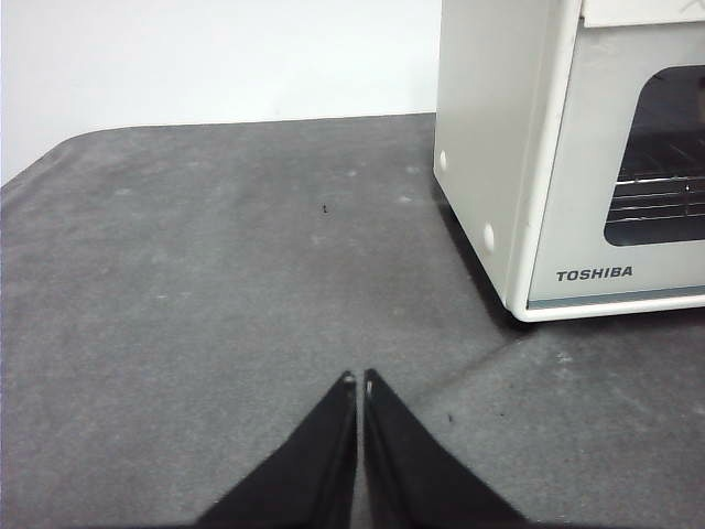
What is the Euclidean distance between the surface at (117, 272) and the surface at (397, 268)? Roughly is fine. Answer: 215 millimeters
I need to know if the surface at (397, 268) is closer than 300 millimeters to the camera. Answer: Nope
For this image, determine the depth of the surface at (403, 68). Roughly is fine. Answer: 670 millimeters
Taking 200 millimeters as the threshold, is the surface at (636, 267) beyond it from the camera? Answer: Yep
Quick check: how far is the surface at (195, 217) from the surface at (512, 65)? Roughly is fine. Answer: 317 millimeters
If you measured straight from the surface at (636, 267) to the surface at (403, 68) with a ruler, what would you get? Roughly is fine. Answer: 489 millimeters
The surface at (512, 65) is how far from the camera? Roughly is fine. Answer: 244 millimeters
